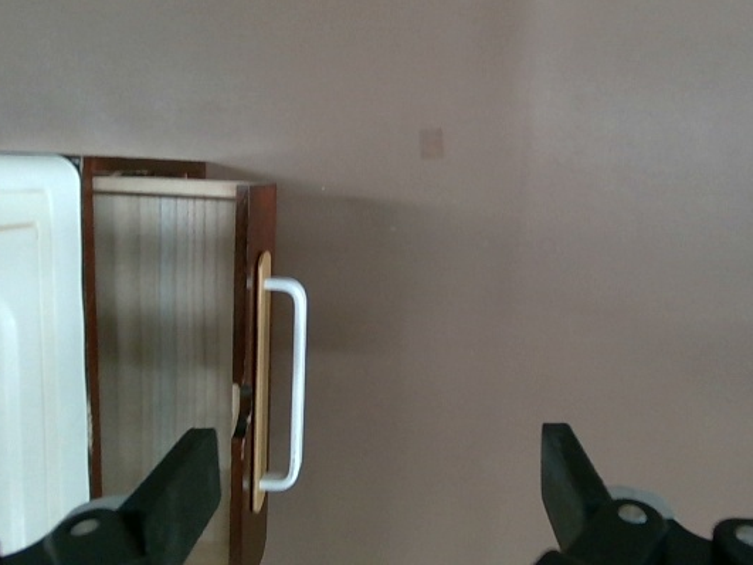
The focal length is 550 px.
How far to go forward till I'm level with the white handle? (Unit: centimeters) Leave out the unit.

25.1

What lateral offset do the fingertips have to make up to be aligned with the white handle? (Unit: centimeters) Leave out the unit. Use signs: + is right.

-10.3

